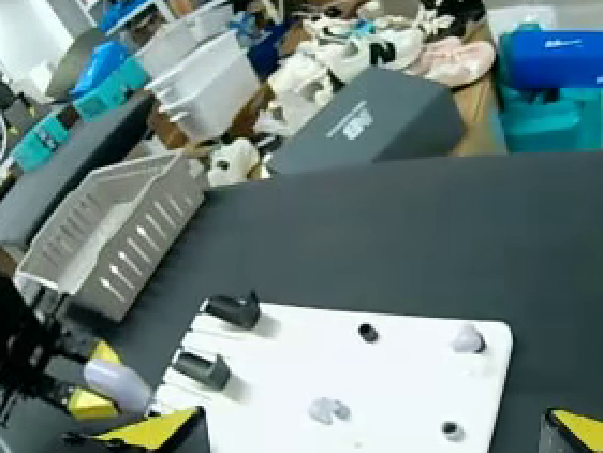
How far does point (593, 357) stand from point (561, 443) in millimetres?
195

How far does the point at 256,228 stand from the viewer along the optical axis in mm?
513

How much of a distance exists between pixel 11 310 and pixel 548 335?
0.409 meters

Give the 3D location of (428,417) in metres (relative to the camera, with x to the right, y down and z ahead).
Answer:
(0.075, 0.117, 0.252)

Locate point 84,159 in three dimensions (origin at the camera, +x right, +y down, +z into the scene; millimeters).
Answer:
(-723, -222, 1370)

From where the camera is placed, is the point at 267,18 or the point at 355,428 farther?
the point at 267,18

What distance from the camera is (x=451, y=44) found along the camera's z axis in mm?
1037

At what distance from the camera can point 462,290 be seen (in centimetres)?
31.2

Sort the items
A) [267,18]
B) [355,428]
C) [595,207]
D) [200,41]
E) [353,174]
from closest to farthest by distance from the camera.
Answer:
[355,428] → [595,207] → [353,174] → [200,41] → [267,18]

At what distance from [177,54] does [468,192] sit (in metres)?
2.839

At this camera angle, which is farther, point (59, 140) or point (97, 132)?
point (59, 140)

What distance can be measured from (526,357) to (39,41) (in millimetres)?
5396

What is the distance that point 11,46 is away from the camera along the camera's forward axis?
12.654 feet

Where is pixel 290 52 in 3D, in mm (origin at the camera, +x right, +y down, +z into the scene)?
(-95, -1104, 2739)

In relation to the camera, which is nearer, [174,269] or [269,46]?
[174,269]

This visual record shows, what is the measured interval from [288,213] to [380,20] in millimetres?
1063

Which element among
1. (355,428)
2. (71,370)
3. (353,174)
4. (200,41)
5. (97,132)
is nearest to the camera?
(355,428)

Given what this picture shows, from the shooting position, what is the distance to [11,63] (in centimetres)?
388.4

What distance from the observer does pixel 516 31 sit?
3.992 ft

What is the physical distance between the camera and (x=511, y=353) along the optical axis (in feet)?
0.844

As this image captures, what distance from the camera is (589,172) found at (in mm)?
321

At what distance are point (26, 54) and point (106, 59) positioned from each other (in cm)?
281.7

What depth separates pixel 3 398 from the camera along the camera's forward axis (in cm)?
29.6
